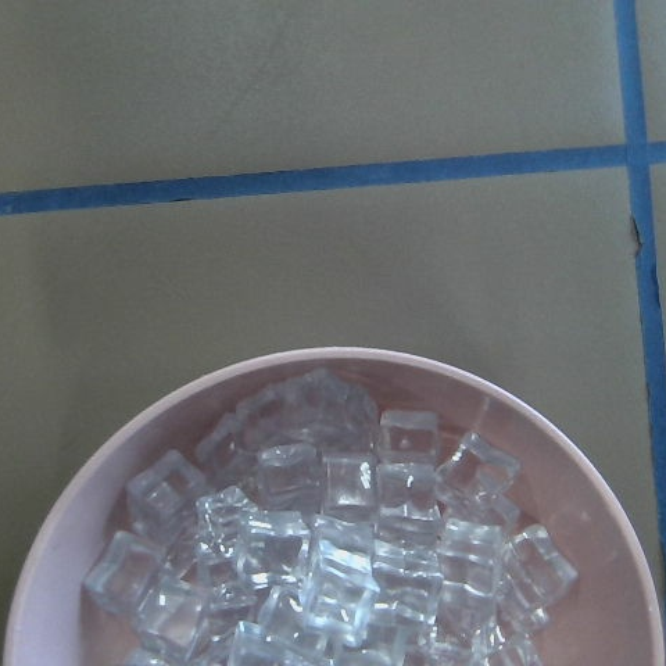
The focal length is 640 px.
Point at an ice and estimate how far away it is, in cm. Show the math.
Pixel: (118, 582)
Edges: (101, 559), (147, 589)
Span in pixels = √((147 − 101)² + (589 − 559)²) = 55 px
Real span ≈ 2.1 cm
Depth = focal length × real span / span in pixels = 640 × 2.1 / 55 = 24.4 cm
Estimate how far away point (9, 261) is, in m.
0.291
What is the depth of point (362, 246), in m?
0.296
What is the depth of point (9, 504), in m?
0.290
